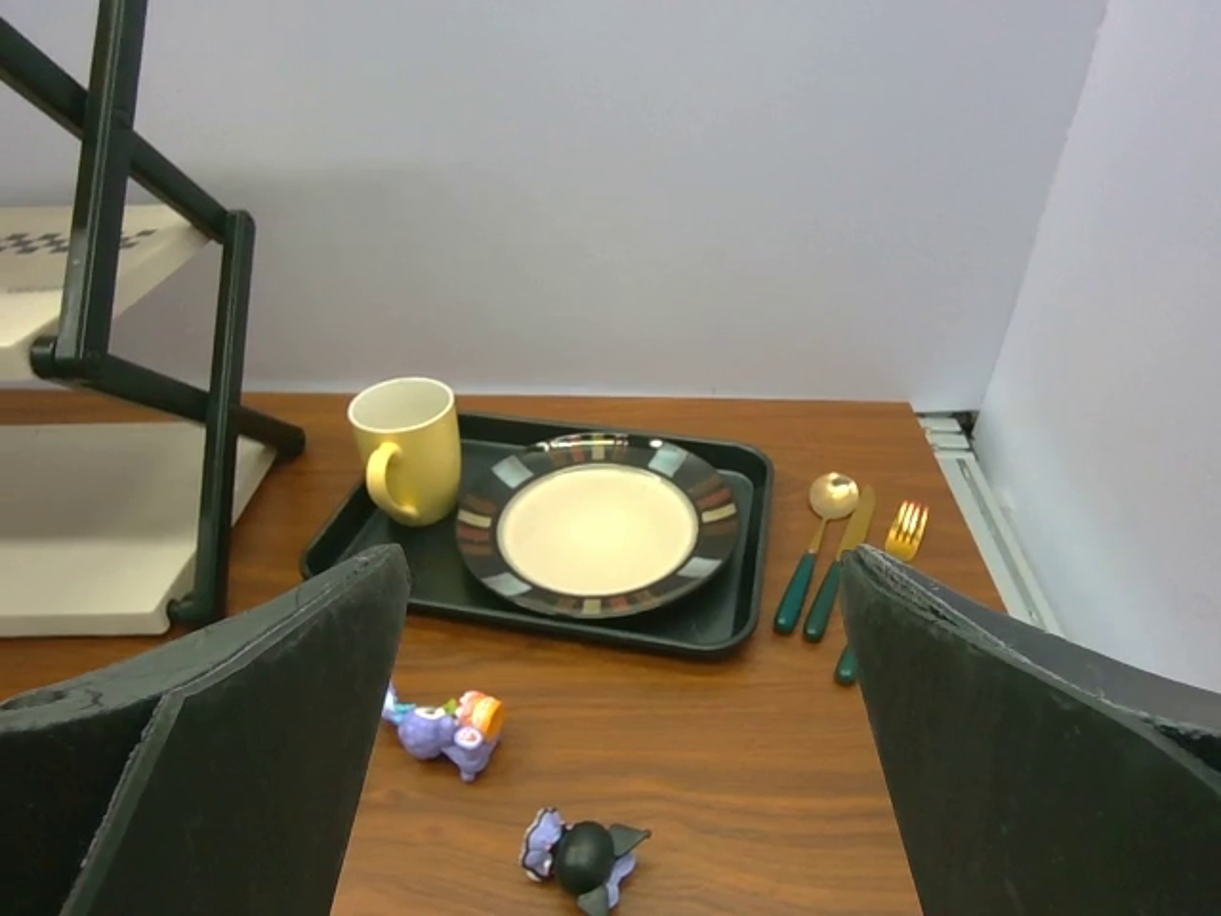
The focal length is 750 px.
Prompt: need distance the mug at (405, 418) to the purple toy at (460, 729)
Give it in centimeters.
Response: Looks like 27.5cm.

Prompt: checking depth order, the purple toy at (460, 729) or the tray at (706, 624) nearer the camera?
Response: It looks like the purple toy is nearer.

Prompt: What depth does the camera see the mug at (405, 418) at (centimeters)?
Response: Around 60.7cm.

